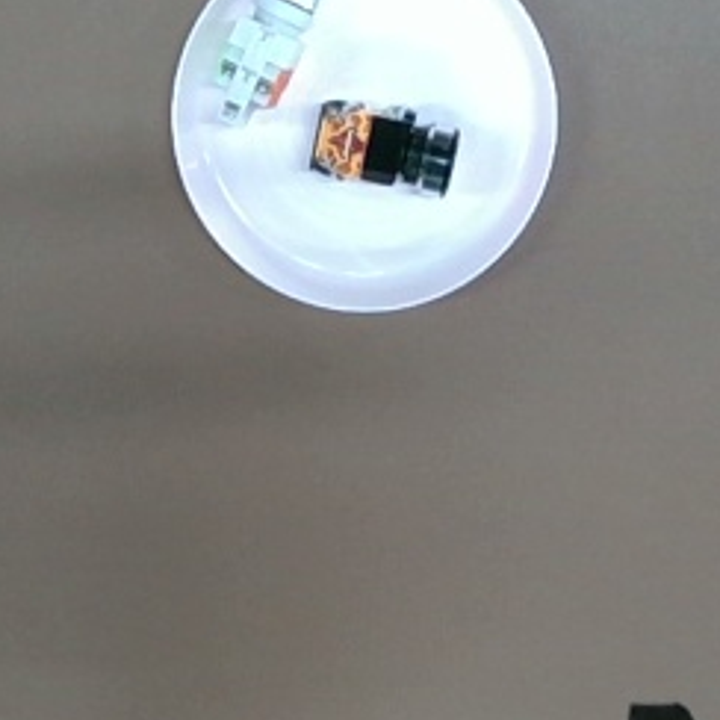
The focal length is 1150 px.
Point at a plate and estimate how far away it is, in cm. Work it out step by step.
Position in the image: (390, 267)
Opposite edges: (169, 118), (556, 118)
Size in pixels = 556 - 169 = 387 px
Physical size ≈ 18.6 cm
Distance = focal length * physical size / size in pixels = 1150 * 18.6 / 387 = 55.3 cm
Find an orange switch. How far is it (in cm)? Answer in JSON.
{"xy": [388, 146], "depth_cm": 53.6}
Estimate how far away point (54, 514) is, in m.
0.62
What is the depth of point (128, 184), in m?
0.57
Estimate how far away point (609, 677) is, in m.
0.63
